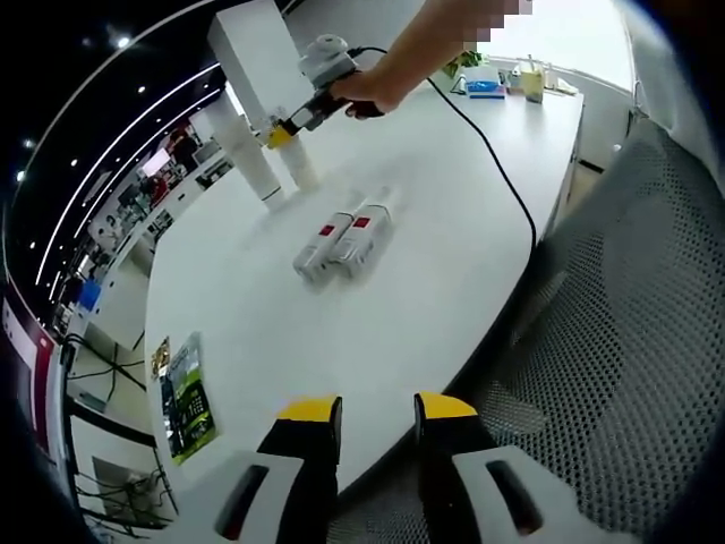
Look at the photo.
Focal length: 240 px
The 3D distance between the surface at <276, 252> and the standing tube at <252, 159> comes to 169mm.
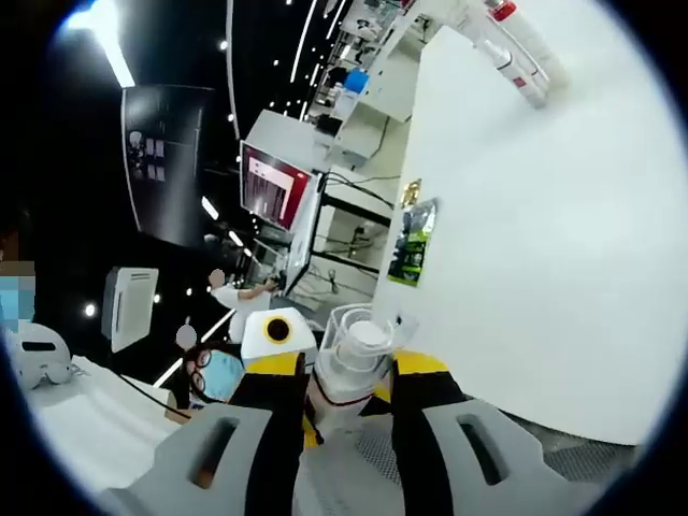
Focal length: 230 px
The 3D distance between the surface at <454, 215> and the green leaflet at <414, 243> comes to 101mm.
